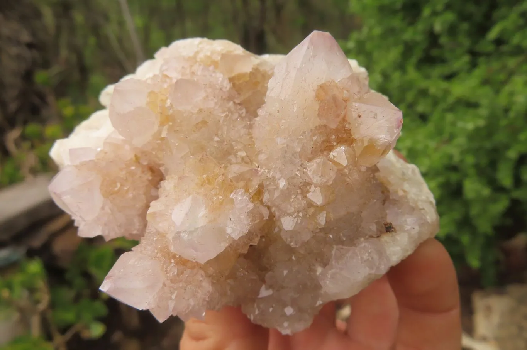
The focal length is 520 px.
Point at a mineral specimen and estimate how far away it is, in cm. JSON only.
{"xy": [244, 181], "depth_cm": 11.8}
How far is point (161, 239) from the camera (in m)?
0.118
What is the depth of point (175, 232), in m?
0.111
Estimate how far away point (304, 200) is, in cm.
11.8
